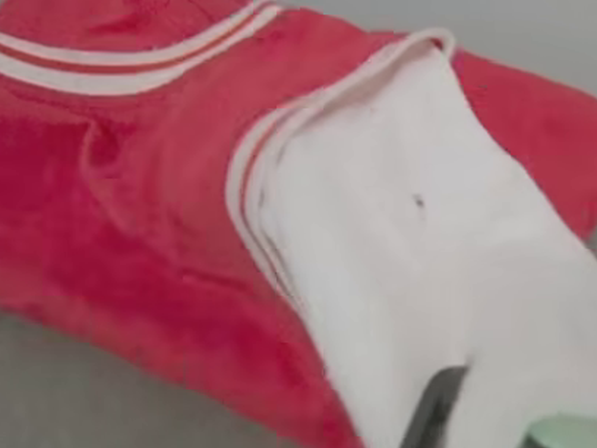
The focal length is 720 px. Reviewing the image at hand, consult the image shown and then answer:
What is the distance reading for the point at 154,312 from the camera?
262 mm

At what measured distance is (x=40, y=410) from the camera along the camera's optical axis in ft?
0.86

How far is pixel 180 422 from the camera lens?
0.814 ft

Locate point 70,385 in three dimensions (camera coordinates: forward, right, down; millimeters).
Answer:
(266, -75, 55)

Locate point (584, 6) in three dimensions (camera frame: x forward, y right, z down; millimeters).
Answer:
(394, 159, -123)

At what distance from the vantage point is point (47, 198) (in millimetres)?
296

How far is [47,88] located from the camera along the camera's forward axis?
30.3 centimetres

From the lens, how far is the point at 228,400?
24.6 cm

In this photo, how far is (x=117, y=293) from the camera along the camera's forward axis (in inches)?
10.61

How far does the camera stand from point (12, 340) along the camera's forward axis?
0.28 meters

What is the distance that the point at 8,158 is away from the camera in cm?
30.1
